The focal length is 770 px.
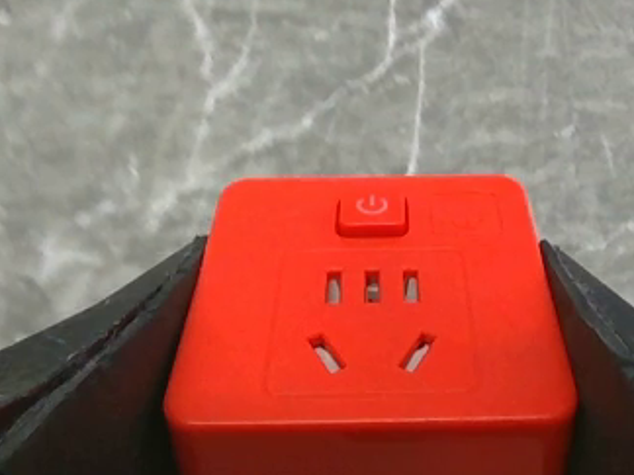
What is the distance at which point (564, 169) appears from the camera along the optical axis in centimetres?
42.7

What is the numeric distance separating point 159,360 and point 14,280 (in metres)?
0.223

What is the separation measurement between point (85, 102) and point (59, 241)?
0.228ft

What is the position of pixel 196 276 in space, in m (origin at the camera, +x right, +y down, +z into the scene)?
(-0.020, 0.006, 0.136)

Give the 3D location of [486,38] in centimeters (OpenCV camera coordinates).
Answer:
(10.3, -12.1, 45.3)

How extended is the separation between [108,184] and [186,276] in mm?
228

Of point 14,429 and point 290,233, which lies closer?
point 14,429

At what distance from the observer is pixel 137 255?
339mm

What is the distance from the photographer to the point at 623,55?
0.484 meters

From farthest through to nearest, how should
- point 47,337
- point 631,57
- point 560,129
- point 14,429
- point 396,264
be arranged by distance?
point 631,57, point 560,129, point 396,264, point 47,337, point 14,429

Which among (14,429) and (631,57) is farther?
(631,57)

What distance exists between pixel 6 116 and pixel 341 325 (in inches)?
10.82

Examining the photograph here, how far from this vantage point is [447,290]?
124 mm

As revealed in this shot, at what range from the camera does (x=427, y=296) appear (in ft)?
0.405

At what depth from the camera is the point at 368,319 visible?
0.397 ft

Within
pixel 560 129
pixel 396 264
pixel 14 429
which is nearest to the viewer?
pixel 14 429

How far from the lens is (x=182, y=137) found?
0.368 m

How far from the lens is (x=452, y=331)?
118 millimetres

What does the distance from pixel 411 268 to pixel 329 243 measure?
0.016 m

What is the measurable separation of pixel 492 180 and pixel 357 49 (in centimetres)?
29.0

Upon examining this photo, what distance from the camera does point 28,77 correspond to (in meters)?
0.359

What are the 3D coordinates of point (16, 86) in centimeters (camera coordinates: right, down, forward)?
(-13.4, -6.8, 35.5)

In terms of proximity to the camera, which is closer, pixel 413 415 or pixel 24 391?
pixel 24 391
